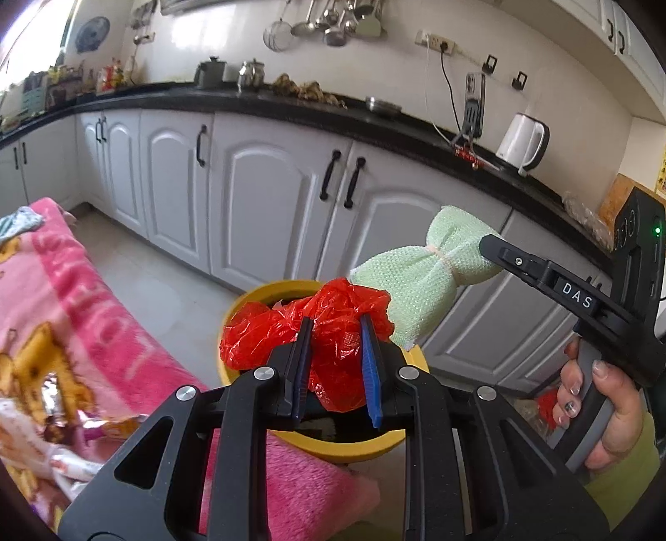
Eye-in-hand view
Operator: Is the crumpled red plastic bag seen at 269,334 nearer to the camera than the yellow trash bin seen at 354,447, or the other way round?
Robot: The crumpled red plastic bag is closer.
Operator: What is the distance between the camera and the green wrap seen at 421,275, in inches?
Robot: 7.7 inches, roughly.
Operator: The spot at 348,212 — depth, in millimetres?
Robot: It's roughly 612 millimetres from the lens.
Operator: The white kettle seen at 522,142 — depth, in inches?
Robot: It's about 25.2 inches away.
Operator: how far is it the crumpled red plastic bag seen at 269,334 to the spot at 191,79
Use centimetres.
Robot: Around 160.8 centimetres.
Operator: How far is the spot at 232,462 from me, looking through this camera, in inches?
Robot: Approximately 1.7 inches.
